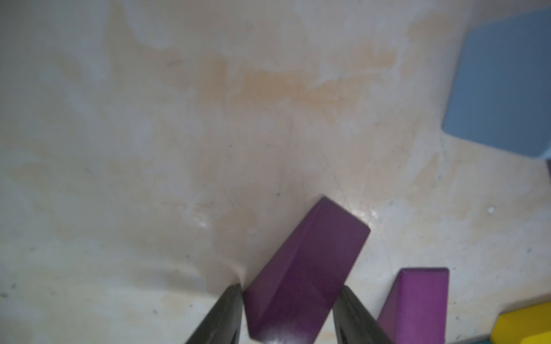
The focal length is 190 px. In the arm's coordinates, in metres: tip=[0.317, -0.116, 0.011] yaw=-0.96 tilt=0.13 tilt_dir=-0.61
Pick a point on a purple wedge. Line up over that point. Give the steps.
Purple wedge: at (301, 268)
Where the gripper would land: (282, 291)
Offset right in the image ≈ 0.006 m
Offset up in the image ≈ 0.025 m
Image right, in the arm's axes = (cos(yaw), sin(yaw)) = (cos(-0.96), sin(-0.96)) = (0.574, -0.819)
Image up, in the arm's axes = (-sin(yaw), cos(yaw)) = (0.819, 0.574)
Move = offset right · image right + offset up · image up = 0.006 · (0.574, -0.819) + 0.025 · (0.819, 0.574) = (0.024, 0.009) m
Target = tip + move = (0.317, -0.116) + (0.024, 0.009) = (0.341, -0.107) m
Length of the move = √(0.024² + 0.009²) = 0.026 m
Lined up before the move (within 0.02 m)? 0.026 ≥ 0.02, so no
